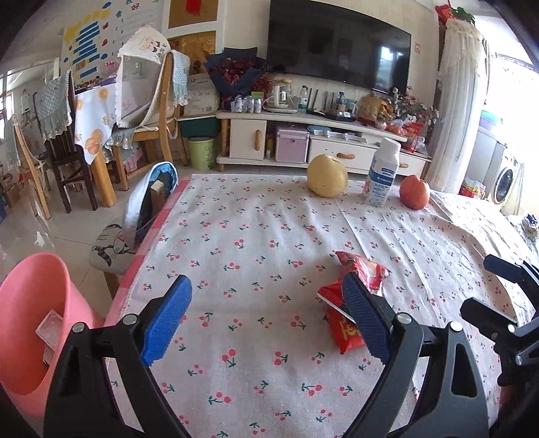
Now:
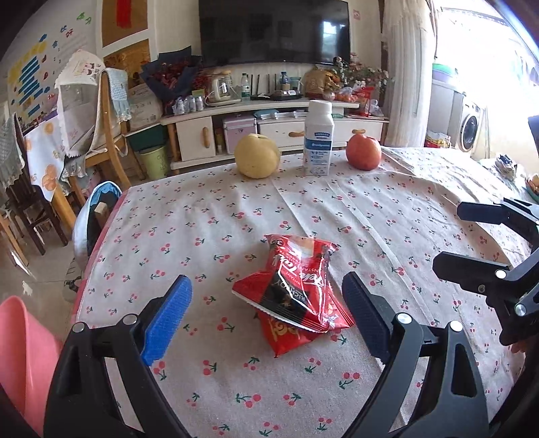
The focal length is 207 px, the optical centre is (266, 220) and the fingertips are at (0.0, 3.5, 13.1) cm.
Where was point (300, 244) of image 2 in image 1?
[367, 264]
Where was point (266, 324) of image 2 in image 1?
[337, 325]
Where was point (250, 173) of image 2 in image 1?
[319, 190]
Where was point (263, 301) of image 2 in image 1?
[341, 305]
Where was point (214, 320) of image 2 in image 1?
[288, 317]
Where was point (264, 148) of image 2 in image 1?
[337, 171]
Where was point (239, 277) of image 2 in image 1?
[312, 283]
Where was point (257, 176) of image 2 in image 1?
[324, 194]
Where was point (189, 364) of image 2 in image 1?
[262, 354]
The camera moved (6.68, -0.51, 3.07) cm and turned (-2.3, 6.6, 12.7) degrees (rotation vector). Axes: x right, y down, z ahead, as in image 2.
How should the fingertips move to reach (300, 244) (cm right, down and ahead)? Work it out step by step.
Match in image 1: (367, 264)
Lens distortion: too large to triangulate
Depth ≈ 20.5 cm
Right of the camera = (x - centre x) * depth / focal length = (300 - 266) * 20.5 / 207 = 3.4 cm
Down from the camera = (y - centre y) * depth / focal length = (244 - 220) * 20.5 / 207 = 2.4 cm
Offset = (right, down, depth) - fingertips = (3.4, 2.4, 20.5) - (0.0, 3.5, 13.1) = (3.4, -1.1, 7.4) cm
Would closing now pinch that exact spot? no
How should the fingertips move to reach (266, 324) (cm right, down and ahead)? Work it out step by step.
Match in image 1: (337, 325)
Lens distortion: too large to triangulate
Depth ≈ 14.9 cm
Right of the camera ≈ 0.0 cm
Down from the camera ≈ 8.3 cm
Offset = (right, down, depth) - fingertips = (0.0, 8.3, 14.9) - (0.0, 3.5, 13.1) = (0.0, 4.8, 1.8) cm
Would closing now pinch that exact spot? no
